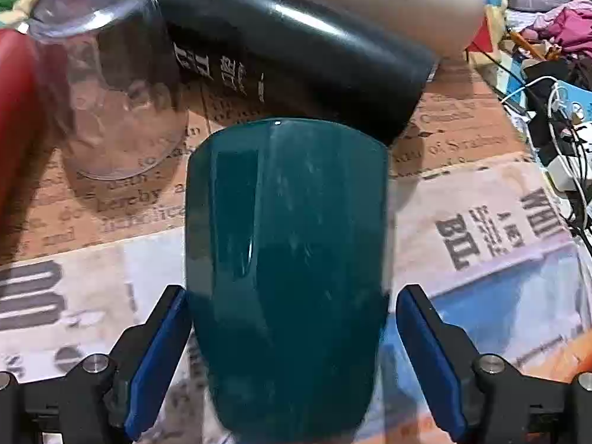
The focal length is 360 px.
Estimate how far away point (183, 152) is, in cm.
17.7
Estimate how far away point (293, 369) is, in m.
0.087
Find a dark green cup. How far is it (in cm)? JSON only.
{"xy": [285, 200], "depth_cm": 9.2}
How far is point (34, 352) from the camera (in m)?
0.118
